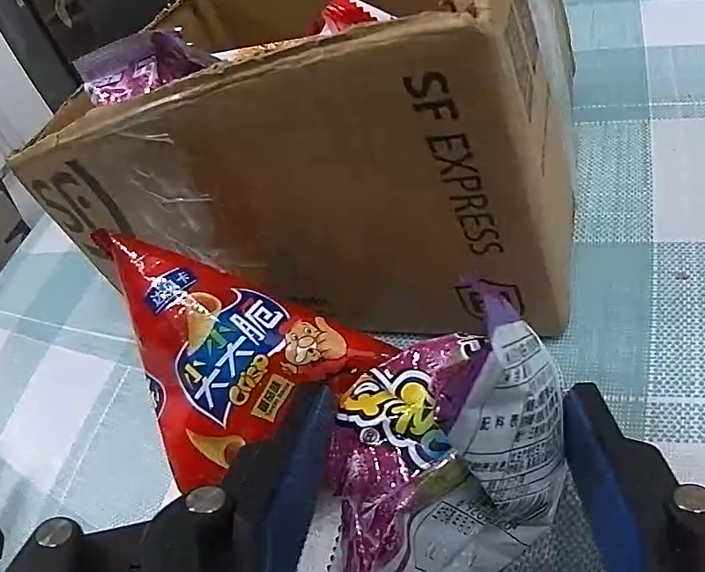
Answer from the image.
Can you estimate how far the point at (619, 71) is from the point at (516, 265)? [millimeters] Answer in a sentence.
The vector from the point at (516, 265) to the point at (619, 71) has a length of 168 mm.
Find the depth of the point at (129, 507). [millimeters] Answer in a sentence.
The point at (129, 507) has a depth from the camera of 175 mm.
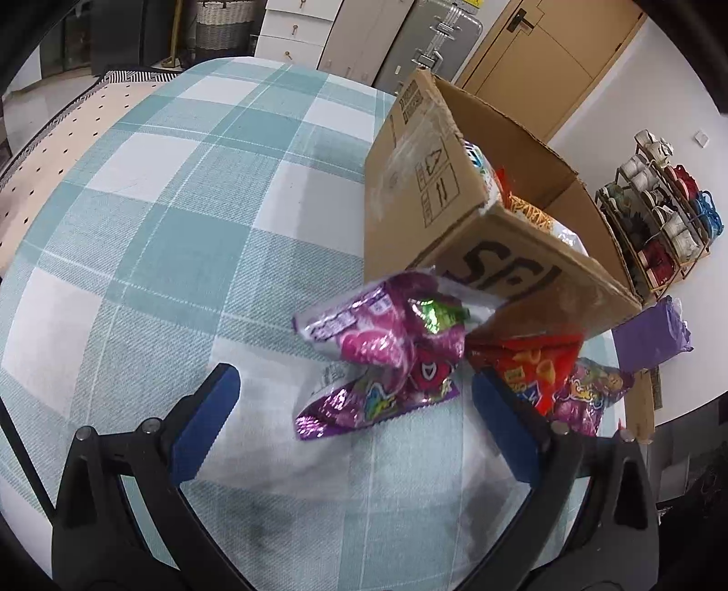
Can you estimate how far the point at (367, 436) is from the point at (294, 76)? [millimeters] Answer in a sentence.
The vector from the point at (294, 76) to the point at (367, 436) has a length of 419 mm.
Find the depth of the point at (244, 288). [millimeters] Answer in a sentence.
The point at (244, 288) has a depth from the camera of 148 mm.
